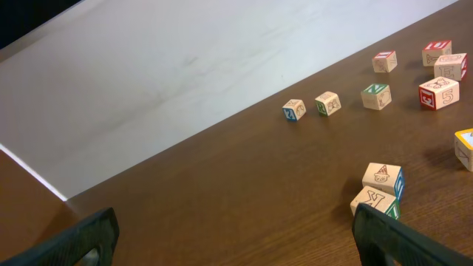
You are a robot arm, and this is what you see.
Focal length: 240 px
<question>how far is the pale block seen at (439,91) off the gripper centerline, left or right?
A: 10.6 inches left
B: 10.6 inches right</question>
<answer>B</answer>
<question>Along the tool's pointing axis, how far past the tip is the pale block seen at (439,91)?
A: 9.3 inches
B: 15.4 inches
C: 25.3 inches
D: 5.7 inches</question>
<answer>A</answer>
